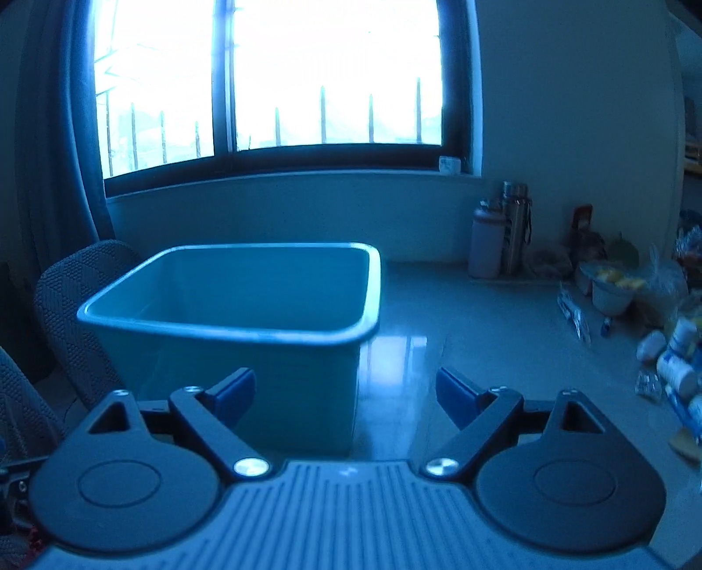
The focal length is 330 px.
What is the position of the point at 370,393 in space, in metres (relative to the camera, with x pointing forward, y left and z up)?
(0.418, -0.028, -0.131)

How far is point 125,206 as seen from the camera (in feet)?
2.779

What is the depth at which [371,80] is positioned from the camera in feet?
2.669

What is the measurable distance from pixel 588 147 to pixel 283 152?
2.940 feet

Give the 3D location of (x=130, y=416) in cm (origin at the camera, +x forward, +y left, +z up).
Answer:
(6.3, 5.4, -3.0)

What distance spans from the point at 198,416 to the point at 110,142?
133.8 centimetres

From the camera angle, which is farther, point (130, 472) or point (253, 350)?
point (253, 350)

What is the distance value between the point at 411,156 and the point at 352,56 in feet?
1.189

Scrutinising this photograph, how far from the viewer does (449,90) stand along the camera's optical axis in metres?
0.776

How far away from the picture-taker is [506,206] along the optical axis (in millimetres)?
723

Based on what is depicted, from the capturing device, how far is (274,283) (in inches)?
17.36

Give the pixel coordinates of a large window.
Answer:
[272,79]

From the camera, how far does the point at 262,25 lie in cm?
73.3

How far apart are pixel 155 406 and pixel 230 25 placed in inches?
43.70

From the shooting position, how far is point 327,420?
284 mm

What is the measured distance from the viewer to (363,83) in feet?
2.684

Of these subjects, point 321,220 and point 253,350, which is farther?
point 321,220

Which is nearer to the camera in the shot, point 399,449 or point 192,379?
point 192,379
